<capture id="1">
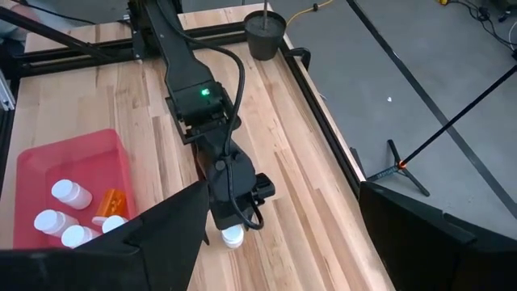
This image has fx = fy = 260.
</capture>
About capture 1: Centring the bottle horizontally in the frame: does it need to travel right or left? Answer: right
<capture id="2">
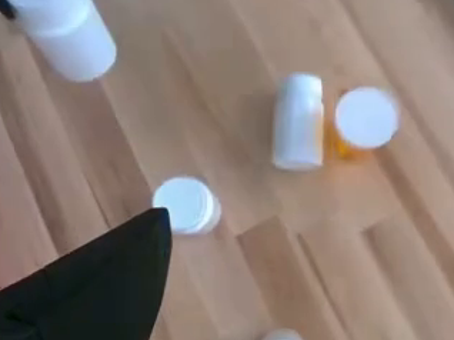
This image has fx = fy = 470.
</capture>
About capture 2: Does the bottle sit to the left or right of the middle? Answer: right
